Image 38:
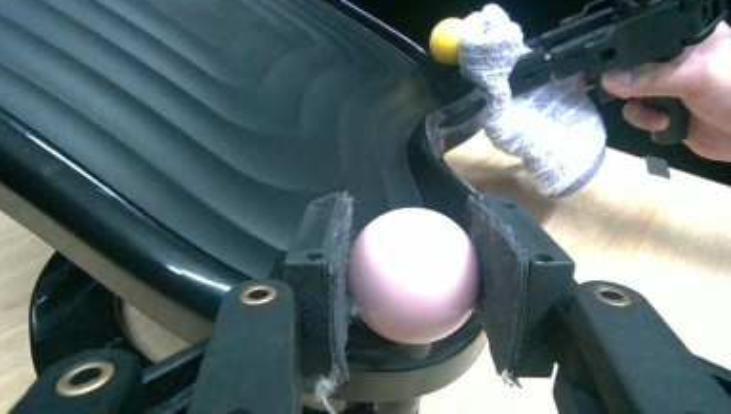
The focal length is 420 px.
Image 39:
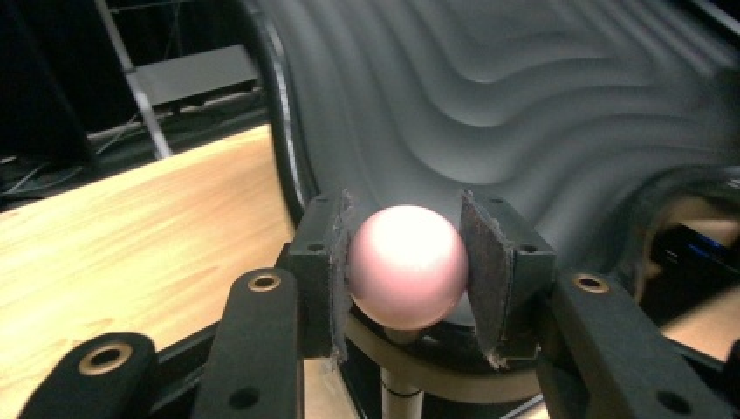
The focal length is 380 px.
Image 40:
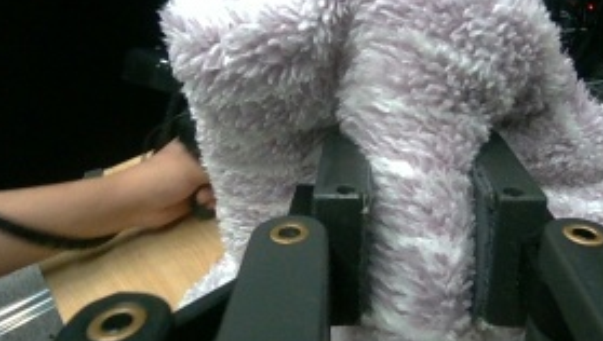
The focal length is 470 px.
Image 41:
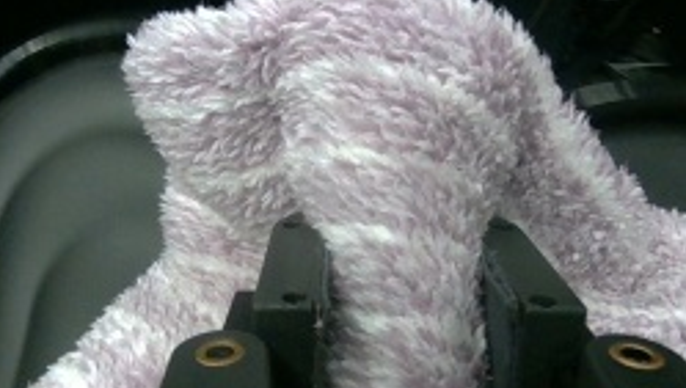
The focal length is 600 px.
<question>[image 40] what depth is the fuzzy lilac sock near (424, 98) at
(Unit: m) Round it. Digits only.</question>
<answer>0.09</answer>
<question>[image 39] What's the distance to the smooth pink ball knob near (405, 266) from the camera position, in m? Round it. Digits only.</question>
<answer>0.08</answer>
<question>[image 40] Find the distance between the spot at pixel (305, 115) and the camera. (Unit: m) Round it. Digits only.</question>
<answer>0.10</answer>
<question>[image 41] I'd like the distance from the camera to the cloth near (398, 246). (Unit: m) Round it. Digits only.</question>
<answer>0.09</answer>
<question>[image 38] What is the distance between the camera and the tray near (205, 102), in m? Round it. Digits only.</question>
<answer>0.19</answer>
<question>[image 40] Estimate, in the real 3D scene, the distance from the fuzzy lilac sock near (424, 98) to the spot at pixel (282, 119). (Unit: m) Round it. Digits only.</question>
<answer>0.03</answer>
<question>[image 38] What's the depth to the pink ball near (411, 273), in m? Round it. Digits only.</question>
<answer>0.09</answer>
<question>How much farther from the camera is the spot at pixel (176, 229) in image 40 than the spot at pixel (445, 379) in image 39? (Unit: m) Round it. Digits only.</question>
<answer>0.41</answer>
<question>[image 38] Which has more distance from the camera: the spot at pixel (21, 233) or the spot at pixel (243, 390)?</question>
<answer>spot at pixel (21, 233)</answer>
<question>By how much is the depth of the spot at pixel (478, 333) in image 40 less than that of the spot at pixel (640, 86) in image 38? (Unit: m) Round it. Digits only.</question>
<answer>0.18</answer>
